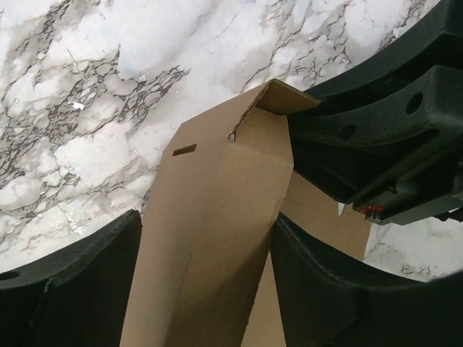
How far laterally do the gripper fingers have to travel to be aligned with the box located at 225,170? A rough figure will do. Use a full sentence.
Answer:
The left-right offset of the box located at 225,170 with respect to the end effector is 1 cm right.
